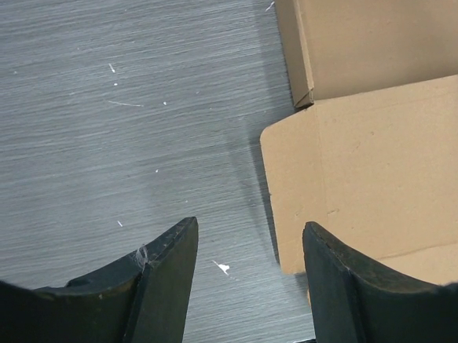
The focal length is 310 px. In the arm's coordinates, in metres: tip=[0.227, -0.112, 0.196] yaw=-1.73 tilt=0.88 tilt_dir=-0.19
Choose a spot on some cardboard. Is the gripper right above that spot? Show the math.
Cardboard: at (362, 44)
Where the gripper would land: (242, 201)
Error right in the picture ≈ 0.129 m
Error up in the picture ≈ 0.173 m
Picture right, in the arm's axes = (cos(yaw), sin(yaw)) = (cos(-1.73), sin(-1.73)) = (-0.159, -0.987)
Picture up, in the arm's axes = (-sin(yaw), cos(yaw)) = (0.987, -0.159)
Move = error right · picture right + error up · picture up = 0.129 · (-0.159, -0.987) + 0.173 · (0.987, -0.159) = (0.150, -0.155) m
New position = tip + move = (0.227, -0.112) + (0.150, -0.155) = (0.377, -0.267) m
Distance to move = √(0.150² + (-0.155)²) = 0.216 m
Lined up (within 0.02 m)? 0.216 ≥ 0.02, so no
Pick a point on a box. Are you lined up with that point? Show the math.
Box: at (391, 159)
Where the gripper would land: (242, 201)
Error right in the picture ≈ 0.144 m
Error up in the picture ≈ 0.043 m
Picture right, in the arm's axes = (cos(yaw), sin(yaw)) = (cos(-1.73), sin(-1.73)) = (-0.159, -0.987)
Picture up, in the arm's axes = (-sin(yaw), cos(yaw)) = (0.987, -0.159)
Move = error right · picture right + error up · picture up = 0.144 · (-0.159, -0.987) + 0.043 · (0.987, -0.159) = (0.020, -0.149) m
New position = tip + move = (0.227, -0.112) + (0.020, -0.149) = (0.247, -0.261) m
Distance to move = √(0.020² + (-0.149)²) = 0.150 m
Lined up (within 0.02 m)? 0.150 ≥ 0.02, so no
